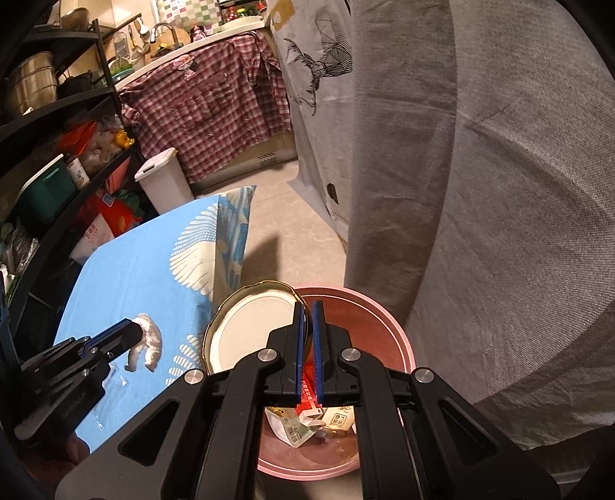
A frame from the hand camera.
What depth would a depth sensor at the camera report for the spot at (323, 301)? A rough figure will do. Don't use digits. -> Thirty-three centimetres.
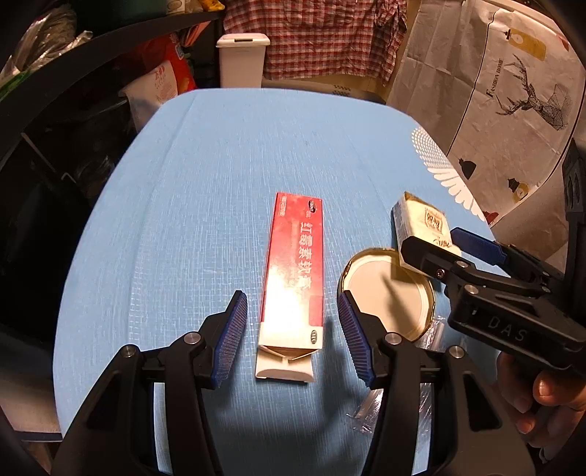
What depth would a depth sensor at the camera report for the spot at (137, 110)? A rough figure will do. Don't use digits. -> Thirty-one centimetres.
